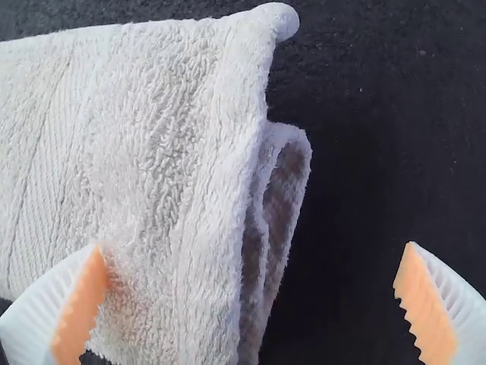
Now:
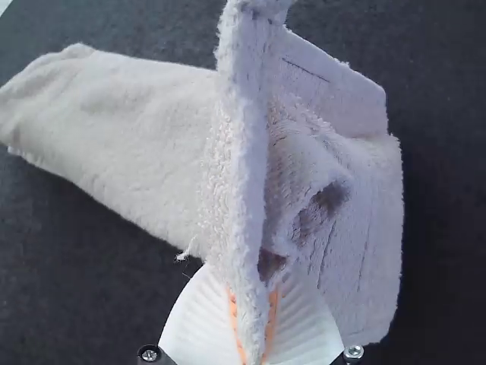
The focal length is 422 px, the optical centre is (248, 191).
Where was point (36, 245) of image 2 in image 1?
out of view
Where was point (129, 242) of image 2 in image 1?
out of view
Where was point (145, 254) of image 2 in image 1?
out of view
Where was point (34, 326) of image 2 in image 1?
out of view
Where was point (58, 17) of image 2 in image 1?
out of view
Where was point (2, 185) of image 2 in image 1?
out of view
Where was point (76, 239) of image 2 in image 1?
out of view
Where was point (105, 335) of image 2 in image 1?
out of view
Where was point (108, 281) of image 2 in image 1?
out of view
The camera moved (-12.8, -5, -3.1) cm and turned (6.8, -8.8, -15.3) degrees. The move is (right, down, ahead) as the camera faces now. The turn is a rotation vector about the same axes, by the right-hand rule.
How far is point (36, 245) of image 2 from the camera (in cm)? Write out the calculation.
Same point in image 1: out of view, so can't triangulate
Estimated depth ≈ 27.0 cm
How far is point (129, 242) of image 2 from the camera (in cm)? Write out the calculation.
Same point in image 1: out of view, so can't triangulate
Estimated depth ≈ 24.3 cm
